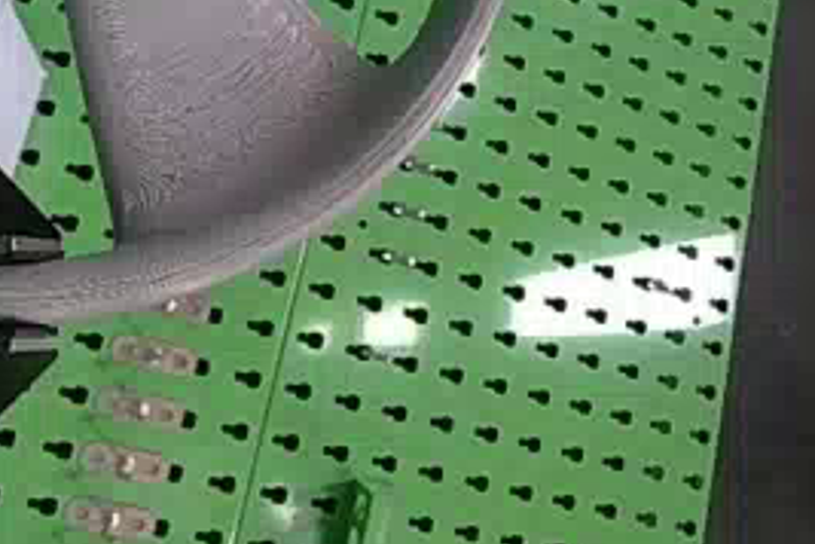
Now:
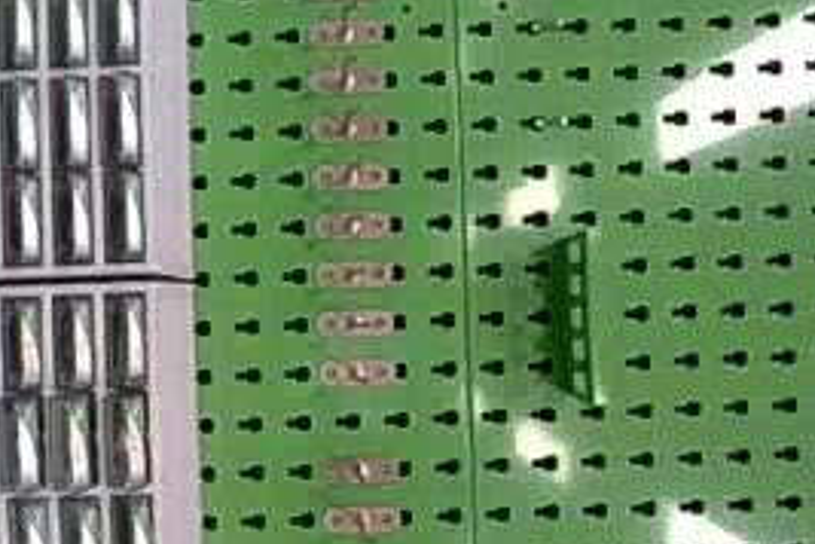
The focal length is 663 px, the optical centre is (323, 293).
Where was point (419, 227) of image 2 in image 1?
[212, 430]
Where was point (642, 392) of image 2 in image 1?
out of view
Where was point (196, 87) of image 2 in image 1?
hidden
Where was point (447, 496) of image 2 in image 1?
out of view
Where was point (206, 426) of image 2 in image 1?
out of view
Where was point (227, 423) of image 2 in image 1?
out of view
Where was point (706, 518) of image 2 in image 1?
out of view
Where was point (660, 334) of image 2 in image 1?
out of view
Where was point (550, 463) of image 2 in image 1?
out of view
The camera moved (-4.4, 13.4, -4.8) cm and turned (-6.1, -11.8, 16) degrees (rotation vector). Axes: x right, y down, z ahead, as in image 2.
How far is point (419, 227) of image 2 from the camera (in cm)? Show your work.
Match in image 1: (212, 430)
Lens distortion: small
Without the rotation = (212, 430) rotated by (6.1, 11.8, -16) degrees = (380, 363)
Disparity in y = 363 - 227 = 136 px
Pixels from centre = 363 - 293 = 70 px
Depth = (focal length × move down - pixels from centre × move ahead) / disparity = (663 × 13.4 - 70 × (-4.8)) / 136 = (8884.2 - (-336)) / 136 = 9220.2 / 136 = 67.8 cm
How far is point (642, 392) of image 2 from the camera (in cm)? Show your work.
Match in image 1: out of view, so can't triangulate
Estimated depth ≈ 66.8 cm
